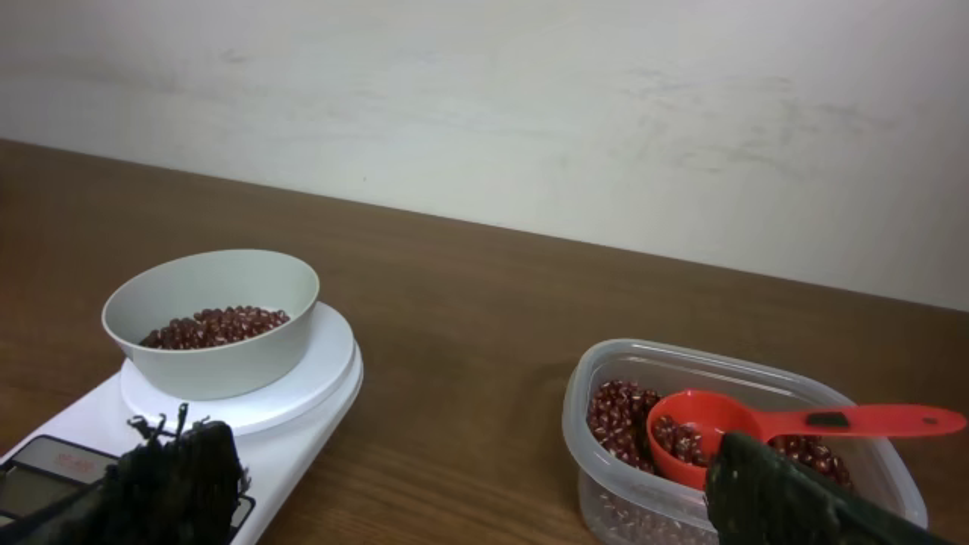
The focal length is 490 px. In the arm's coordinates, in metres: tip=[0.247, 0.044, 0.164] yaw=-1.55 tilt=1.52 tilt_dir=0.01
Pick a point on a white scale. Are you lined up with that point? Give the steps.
White scale: pixel (283, 418)
Where the gripper would land if it went straight down: below the picture
Offset right in the picture ≈ -0.107 m
Offset up in the picture ≈ 0.146 m
Picture right, in the arm's axes = (cos(yaw), sin(yaw)) = (cos(-1.55), sin(-1.55)) = (0.021, -1.000)
Picture up, in the arm's axes = (-sin(yaw), cos(yaw)) = (1.000, 0.021)
Move = offset right × picture right + offset up × picture up = -0.107 × (0.021, -1.000) + 0.146 × (1.000, 0.021) = (0.144, 0.110) m
Target = tip + move = (0.247, 0.044) + (0.144, 0.110) = (0.391, 0.154) m
Distance to move = √(0.144² + 0.110²) = 0.181 m
Lined up (within 0.02 m)? 0.181 ≥ 0.02, so no
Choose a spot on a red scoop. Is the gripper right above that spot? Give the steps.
Red scoop: pixel (712, 411)
Where the gripper would land if it went straight down: below the picture
Offset right in the picture ≈ 0.142 m
Offset up in the picture ≈ 0.147 m
Picture right, in the arm's axes = (cos(yaw), sin(yaw)) = (cos(-1.55), sin(-1.55)) = (0.021, -1.000)
Picture up, in the arm's axes = (-sin(yaw), cos(yaw)) = (1.000, 0.021)
Move = offset right × picture right + offset up × picture up = 0.142 × (0.021, -1.000) + 0.147 × (1.000, 0.021) = (0.150, -0.139) m
Target = tip + move = (0.247, 0.044) + (0.150, -0.139) = (0.397, -0.095) m
Distance to move = √(0.150² + (-0.139)²) = 0.205 m
Lined up (within 0.02 m)? 0.205 ≥ 0.02, so no
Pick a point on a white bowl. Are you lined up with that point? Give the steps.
White bowl: pixel (233, 277)
Where the gripper would land if it went straight down: below the picture
Offset right in the picture ≈ -0.175 m
Offset up in the picture ≈ 0.246 m
Picture right, in the arm's axes = (cos(yaw), sin(yaw)) = (cos(-1.55), sin(-1.55)) = (0.021, -1.000)
Picture up, in the arm's axes = (-sin(yaw), cos(yaw)) = (1.000, 0.021)
Move = offset right × picture right + offset up × picture up = -0.175 × (0.021, -1.000) + 0.246 × (1.000, 0.021) = (0.242, 0.180) m
Target = tip + move = (0.247, 0.044) + (0.242, 0.180) = (0.489, 0.224) m
Distance to move = √(0.242² + 0.180²) = 0.302 m
Lined up (within 0.02 m)? 0.302 ≥ 0.02, so no
